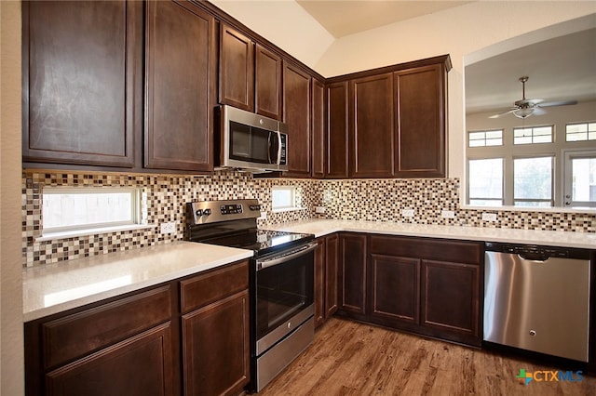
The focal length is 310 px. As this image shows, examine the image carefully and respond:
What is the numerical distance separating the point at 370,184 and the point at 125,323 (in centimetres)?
276

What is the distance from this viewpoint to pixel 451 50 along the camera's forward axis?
3057 millimetres

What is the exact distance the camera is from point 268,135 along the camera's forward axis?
246 cm

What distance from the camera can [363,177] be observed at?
3.17 meters

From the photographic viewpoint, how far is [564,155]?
624 cm

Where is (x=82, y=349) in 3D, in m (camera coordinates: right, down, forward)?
(-0.78, 0.55, 1.13)

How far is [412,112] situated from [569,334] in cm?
208

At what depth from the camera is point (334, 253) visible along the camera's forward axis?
9.75ft

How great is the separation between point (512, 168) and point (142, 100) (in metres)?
7.50

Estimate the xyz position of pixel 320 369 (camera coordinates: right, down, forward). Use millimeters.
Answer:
(163, 1225, 2238)

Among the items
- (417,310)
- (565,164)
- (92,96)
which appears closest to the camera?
(92,96)

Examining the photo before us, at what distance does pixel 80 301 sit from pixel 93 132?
76cm

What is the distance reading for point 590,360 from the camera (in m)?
2.16

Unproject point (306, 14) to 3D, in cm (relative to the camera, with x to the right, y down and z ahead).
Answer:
(9, -181, 309)

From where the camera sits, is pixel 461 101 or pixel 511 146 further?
pixel 511 146

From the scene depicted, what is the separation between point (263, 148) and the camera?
7.95 ft

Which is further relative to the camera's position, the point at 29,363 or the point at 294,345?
the point at 294,345

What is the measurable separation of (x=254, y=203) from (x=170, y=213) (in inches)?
31.8

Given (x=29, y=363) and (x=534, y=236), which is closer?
(x=29, y=363)

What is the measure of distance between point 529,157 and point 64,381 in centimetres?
807

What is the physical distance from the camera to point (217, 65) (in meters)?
2.09

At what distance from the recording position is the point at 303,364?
230 centimetres

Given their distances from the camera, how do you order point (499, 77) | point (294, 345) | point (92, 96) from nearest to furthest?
point (92, 96)
point (294, 345)
point (499, 77)
